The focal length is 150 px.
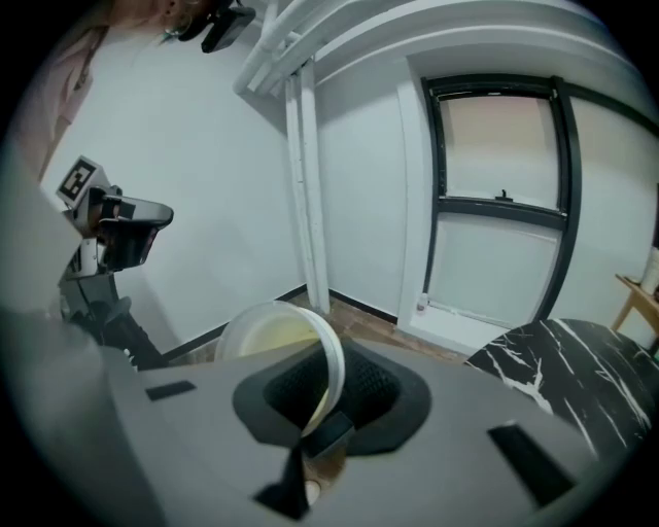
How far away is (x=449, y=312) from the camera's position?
102.9cm

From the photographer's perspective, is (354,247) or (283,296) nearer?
(354,247)

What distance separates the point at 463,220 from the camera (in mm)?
831

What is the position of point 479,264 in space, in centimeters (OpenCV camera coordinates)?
(97.2, 1.8, 83.1)

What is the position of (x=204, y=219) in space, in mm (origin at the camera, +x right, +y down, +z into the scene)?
(-920, -293, 889)

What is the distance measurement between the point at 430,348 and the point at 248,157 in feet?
6.324

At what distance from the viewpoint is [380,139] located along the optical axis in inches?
29.51

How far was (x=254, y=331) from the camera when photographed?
115 millimetres

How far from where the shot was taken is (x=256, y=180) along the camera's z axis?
1.106 meters

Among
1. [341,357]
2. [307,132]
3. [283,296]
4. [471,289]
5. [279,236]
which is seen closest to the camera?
[341,357]

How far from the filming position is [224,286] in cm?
107.7

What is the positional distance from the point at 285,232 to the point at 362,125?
105.2 cm

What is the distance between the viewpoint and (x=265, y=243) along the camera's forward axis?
1.270 meters

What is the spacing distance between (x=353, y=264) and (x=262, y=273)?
2.624 feet

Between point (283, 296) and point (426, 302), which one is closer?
point (426, 302)

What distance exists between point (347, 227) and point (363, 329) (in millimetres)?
776

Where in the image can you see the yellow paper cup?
(276, 345)

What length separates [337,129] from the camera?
89.8 centimetres
